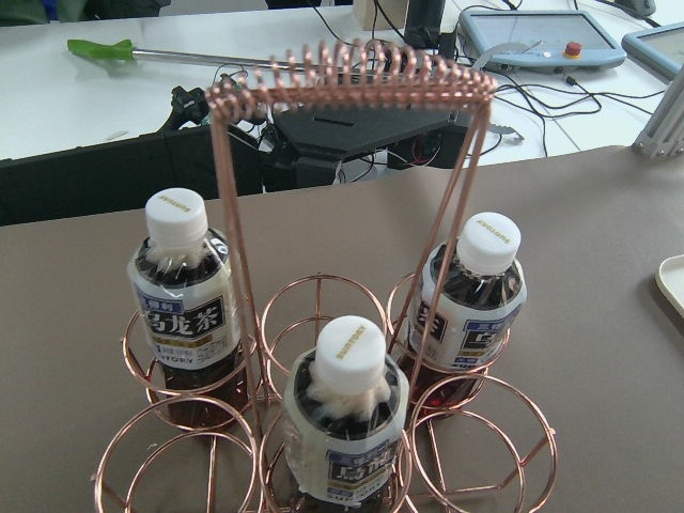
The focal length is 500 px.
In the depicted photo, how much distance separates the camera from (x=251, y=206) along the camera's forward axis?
564 millimetres

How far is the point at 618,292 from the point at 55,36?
3.554 feet

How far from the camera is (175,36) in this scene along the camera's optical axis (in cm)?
100.3

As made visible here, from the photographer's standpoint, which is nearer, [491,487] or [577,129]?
[491,487]

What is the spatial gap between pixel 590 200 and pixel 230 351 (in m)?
0.484

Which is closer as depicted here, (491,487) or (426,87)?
(426,87)

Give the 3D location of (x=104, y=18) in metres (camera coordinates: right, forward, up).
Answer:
(-0.561, 1.165, 0.566)

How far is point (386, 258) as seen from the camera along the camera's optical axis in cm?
52.9

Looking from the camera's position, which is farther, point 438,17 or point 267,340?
point 438,17

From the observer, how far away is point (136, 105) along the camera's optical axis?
850mm

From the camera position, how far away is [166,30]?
1020 mm

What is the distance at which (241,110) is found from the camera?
6.06 inches

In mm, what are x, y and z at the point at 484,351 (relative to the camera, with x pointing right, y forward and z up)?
(87, 304, -56)

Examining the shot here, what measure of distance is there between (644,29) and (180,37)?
38.93 inches

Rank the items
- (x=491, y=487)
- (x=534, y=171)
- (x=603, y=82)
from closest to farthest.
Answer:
(x=491, y=487) → (x=534, y=171) → (x=603, y=82)

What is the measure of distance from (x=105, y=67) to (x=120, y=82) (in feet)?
0.200

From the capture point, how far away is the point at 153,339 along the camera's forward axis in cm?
30.4

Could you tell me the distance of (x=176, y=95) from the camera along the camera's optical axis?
69.9cm

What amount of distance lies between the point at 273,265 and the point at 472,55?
0.730 metres

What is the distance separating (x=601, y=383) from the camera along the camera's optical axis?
449 mm

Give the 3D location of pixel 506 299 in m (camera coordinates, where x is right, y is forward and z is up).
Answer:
(0.091, 0.276, -0.022)

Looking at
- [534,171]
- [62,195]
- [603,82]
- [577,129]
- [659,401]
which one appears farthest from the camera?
[603,82]

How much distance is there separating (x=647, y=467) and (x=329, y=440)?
1.052 feet
